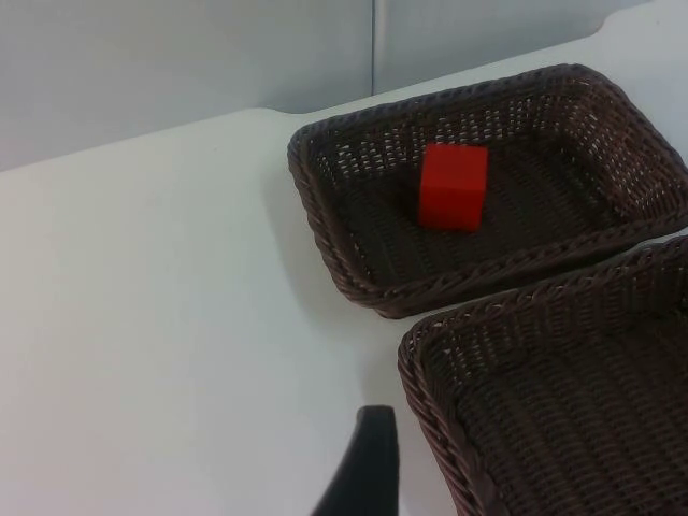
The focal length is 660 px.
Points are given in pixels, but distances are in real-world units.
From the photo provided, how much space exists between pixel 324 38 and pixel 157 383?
1.193ft

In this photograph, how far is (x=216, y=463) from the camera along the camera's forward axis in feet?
1.491

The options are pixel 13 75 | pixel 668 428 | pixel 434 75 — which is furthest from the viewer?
pixel 434 75

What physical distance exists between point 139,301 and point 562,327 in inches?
12.94

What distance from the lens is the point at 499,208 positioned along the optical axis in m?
0.565

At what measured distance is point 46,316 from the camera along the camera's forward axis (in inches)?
20.77

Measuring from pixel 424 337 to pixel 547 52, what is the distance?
0.429 meters

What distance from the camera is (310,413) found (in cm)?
47.5

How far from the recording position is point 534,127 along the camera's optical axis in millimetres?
606

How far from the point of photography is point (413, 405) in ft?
1.351

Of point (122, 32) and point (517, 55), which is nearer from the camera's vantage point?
point (122, 32)

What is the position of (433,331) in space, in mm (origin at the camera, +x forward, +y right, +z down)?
(441, 57, 42)

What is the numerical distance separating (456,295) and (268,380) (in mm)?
153

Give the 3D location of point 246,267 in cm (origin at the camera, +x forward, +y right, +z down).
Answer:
(55.3, -8.5, -0.2)

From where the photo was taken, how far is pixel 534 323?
0.467 metres

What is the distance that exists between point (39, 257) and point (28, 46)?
6.80 inches

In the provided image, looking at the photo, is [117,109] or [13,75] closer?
[13,75]

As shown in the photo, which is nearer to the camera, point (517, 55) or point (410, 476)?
point (410, 476)

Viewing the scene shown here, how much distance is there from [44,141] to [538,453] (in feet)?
1.652

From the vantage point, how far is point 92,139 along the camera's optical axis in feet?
2.072

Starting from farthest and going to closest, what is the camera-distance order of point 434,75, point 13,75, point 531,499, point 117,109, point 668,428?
point 434,75, point 117,109, point 13,75, point 668,428, point 531,499

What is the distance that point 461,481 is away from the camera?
38.2 centimetres

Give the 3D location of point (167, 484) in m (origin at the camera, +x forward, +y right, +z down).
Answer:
(0.447, -0.122, 0.144)
